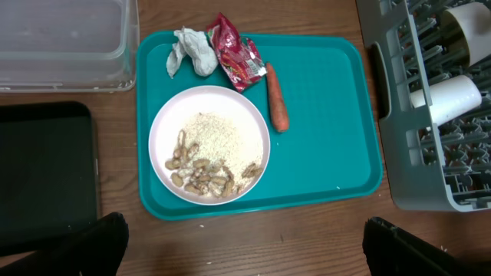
How far past the fingertips, in the pointing direction, is the red wrapper? (in millimeters) Use a full sentence. -> For the fingertips to be even with the red wrapper, the arm must advance 376 mm.
Checking alignment with the red wrapper: does the arm go left or right? Use a full sentence. -> Compared with the jaws, the red wrapper is off to the left.
How far is the white bowl at [207, 99] from me, looking through this camera? (in millimeters) Use a full sentence. -> The depth at the white bowl at [207, 99] is 405 mm.
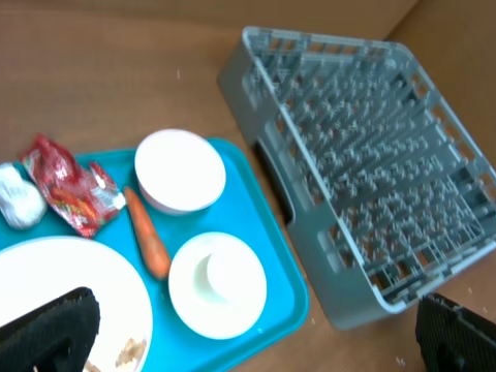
How far past the fingertips, in the pointing direction, is the crinkled red wrapper? (in millimeters) Use a full sentence. -> For the fingertips to be even with the crinkled red wrapper, the arm must advance 282 mm.
Checking alignment with the white bowl at [180, 168]: does the arm go left or right? Use a full sentence. -> Compared with the jaws, the white bowl at [180, 168] is off to the left.
How far is the white bowl at [180, 168] from me, looking through this camera? (in millimeters) Use a full sentence. -> The depth at the white bowl at [180, 168] is 468 mm.
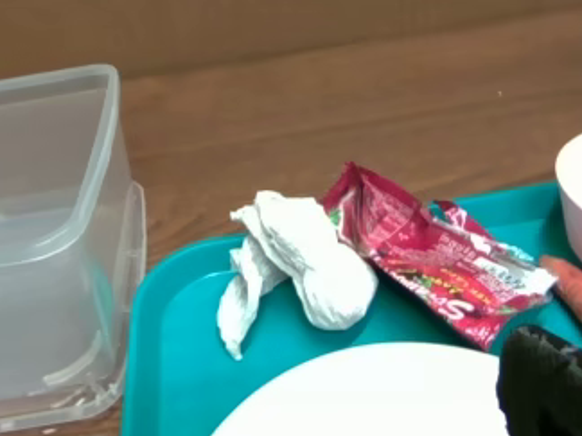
How far past the fingertips, in the pointing direction, is the white plate at [385, 402]? (in millimeters) Use a full sentence. -> For the fingertips to be even with the white plate at [385, 402], the arm must advance 102 mm.
Checking alignment with the white plate at [385, 402]: does the arm go left or right? Use a full sentence. -> Compared with the jaws, the white plate at [385, 402] is off to the right.
How far is the red wrapper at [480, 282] from me, looking through this camera? (in millimeters) Tell me briefly. -> The depth at the red wrapper is 276 mm.
